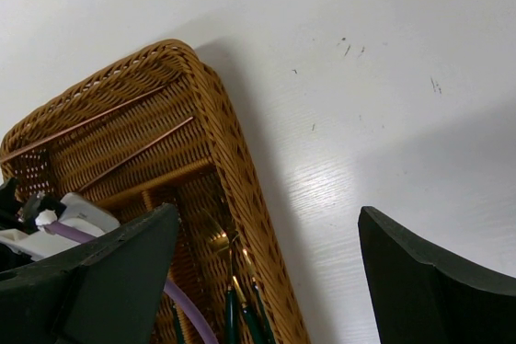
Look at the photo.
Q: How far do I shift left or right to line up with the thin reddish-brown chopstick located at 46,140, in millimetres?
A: 258 to the left
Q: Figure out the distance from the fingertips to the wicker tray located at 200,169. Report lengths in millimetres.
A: 210
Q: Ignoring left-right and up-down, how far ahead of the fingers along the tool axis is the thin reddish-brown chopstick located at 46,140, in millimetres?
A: 198
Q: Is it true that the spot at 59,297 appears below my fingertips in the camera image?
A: yes
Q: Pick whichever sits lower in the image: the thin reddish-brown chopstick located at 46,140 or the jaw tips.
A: the jaw tips
